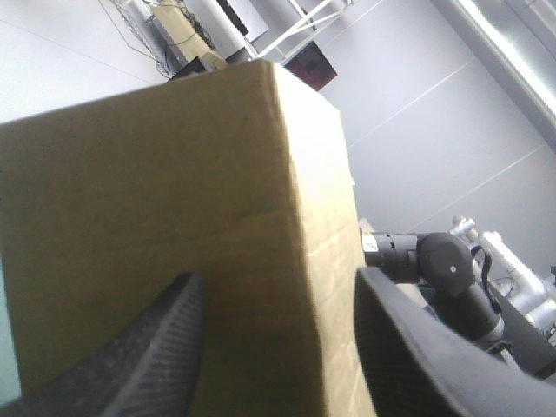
the spot at (107,307) observed depth = 12.8 centimeters
the brown side panel @ (174,199) observed depth = 12.0 centimeters
the spot at (444,130) observed depth = 363.3 centimeters
the spot at (401,188) observed depth = 373.6 centimeters
the spot at (47,325) observed depth = 13.4 centimeters
the spot at (43,229) observed depth = 13.0 centimeters
less depth (the spot at (263,247) vs the spot at (460,122)) = the spot at (263,247)
